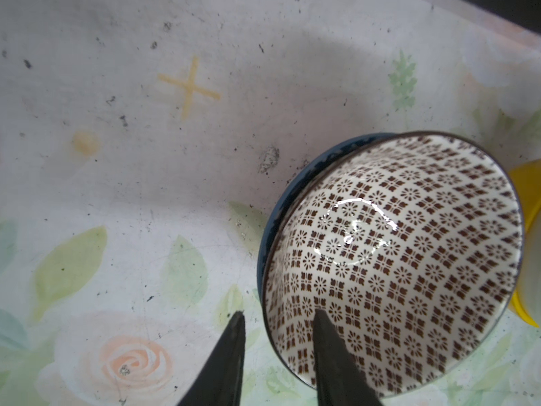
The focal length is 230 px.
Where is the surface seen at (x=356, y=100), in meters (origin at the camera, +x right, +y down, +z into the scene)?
(0.058, -0.064, 0.148)

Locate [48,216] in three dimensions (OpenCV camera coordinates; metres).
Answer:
(-0.124, 0.007, 0.133)

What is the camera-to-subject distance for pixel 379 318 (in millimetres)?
135

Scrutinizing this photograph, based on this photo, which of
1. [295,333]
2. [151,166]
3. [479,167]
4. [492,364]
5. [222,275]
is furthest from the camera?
[492,364]

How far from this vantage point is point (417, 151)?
90mm

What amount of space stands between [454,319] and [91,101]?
219mm

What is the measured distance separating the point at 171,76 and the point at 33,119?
0.072m

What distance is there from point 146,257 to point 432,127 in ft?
0.712

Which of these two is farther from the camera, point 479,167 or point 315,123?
point 315,123

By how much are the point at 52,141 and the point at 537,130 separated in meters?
0.348

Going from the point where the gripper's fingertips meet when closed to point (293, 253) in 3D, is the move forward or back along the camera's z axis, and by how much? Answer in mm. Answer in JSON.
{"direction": "forward", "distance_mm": 37}

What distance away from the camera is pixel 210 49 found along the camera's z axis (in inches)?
5.00

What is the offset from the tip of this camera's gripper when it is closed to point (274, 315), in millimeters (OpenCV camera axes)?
(-1, -3, 3)

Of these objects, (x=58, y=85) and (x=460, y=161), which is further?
(x=58, y=85)

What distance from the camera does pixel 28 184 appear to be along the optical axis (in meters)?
0.128

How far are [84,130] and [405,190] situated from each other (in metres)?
0.180

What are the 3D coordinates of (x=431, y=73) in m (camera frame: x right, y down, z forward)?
(0.114, -0.086, 0.153)

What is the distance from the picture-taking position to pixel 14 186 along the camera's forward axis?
0.127 metres

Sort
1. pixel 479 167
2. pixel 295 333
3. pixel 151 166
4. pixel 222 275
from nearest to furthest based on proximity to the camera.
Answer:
pixel 479 167
pixel 295 333
pixel 151 166
pixel 222 275

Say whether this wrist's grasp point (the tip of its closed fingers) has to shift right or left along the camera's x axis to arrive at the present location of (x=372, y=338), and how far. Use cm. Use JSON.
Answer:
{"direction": "right", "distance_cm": 5.5}

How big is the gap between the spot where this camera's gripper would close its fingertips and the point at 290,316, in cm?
2.0

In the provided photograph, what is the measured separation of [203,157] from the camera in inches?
5.51

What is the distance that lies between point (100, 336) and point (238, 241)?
105 mm

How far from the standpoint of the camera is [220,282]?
161 millimetres

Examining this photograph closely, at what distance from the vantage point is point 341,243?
147 mm

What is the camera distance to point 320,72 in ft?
0.460

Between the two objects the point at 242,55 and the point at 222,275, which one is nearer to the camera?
the point at 242,55
